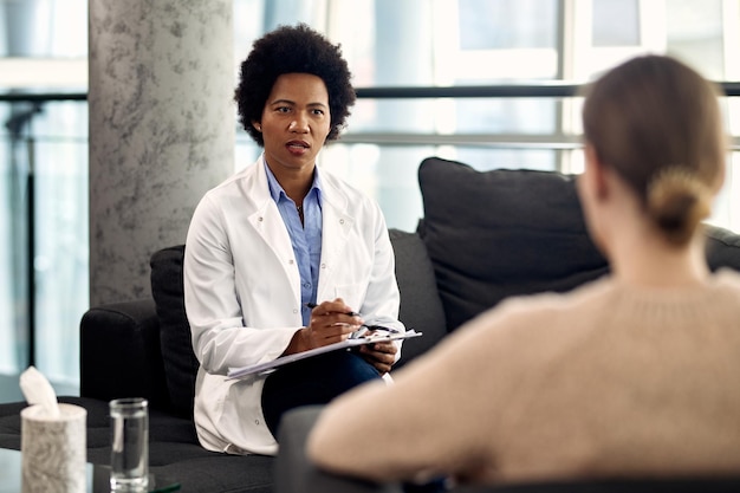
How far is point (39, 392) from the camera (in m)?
3.22
